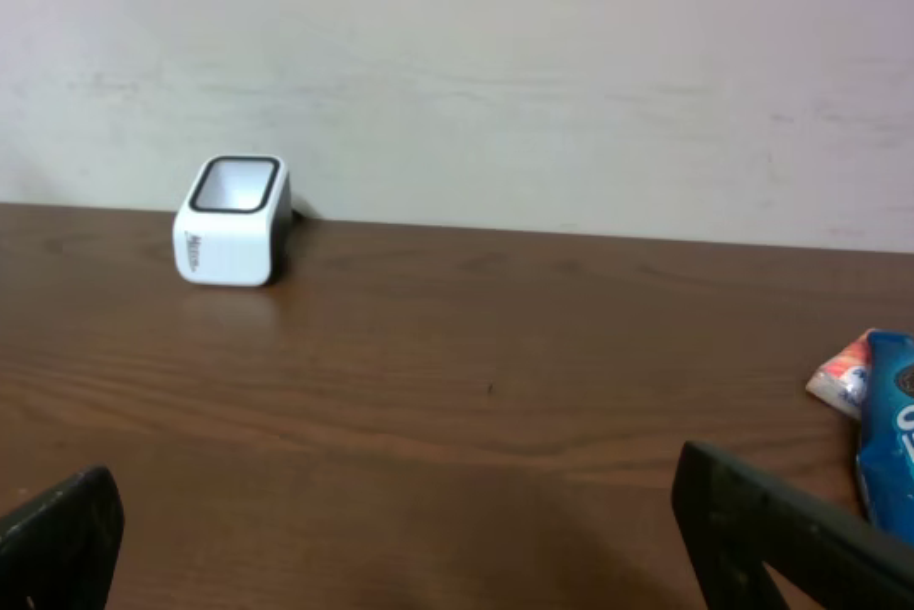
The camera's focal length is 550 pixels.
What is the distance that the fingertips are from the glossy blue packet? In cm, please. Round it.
About 34 cm
